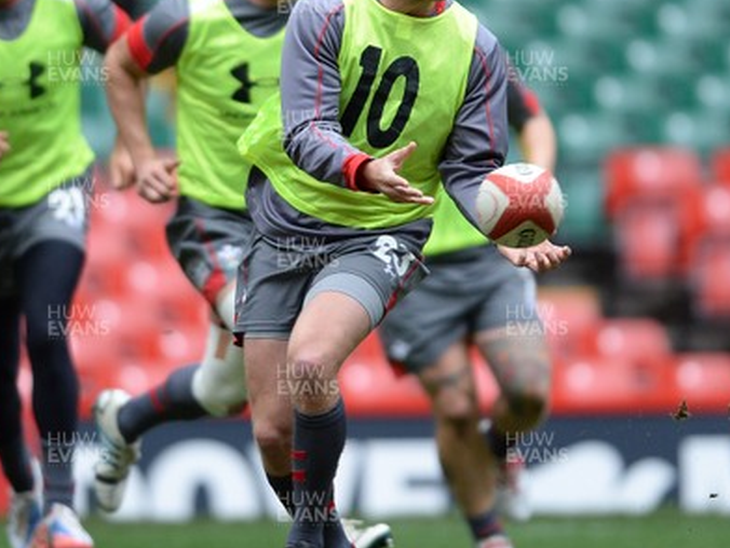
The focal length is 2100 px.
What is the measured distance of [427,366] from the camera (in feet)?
30.4

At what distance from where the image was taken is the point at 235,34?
7917 millimetres

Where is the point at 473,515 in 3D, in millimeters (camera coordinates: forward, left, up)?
(9043, -468, -1037)

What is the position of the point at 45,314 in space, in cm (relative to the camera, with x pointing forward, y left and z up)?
(771, 118, -15)

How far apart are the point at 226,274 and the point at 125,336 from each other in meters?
5.86

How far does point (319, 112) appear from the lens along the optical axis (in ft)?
20.5

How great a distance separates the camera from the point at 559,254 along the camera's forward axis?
6.08 m

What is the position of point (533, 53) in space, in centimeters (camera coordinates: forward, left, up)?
(1629, -131, 171)

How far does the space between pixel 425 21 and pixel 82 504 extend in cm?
675

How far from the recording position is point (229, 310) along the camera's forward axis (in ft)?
25.5

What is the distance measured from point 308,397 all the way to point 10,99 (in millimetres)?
2527

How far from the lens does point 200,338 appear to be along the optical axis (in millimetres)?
13598

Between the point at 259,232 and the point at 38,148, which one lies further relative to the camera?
the point at 38,148

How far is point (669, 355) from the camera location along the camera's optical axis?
14391 millimetres

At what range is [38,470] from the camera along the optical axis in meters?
8.76

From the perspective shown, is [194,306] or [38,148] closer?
[38,148]

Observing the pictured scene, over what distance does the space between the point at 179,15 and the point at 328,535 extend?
237cm

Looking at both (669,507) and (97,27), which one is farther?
(669,507)

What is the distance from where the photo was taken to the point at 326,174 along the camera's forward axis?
239 inches

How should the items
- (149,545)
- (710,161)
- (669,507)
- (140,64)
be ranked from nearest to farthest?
(140,64)
(149,545)
(669,507)
(710,161)

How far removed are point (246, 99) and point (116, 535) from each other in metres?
4.00

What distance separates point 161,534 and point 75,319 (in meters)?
2.22

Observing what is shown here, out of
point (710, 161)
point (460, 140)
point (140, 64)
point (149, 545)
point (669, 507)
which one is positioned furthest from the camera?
point (710, 161)
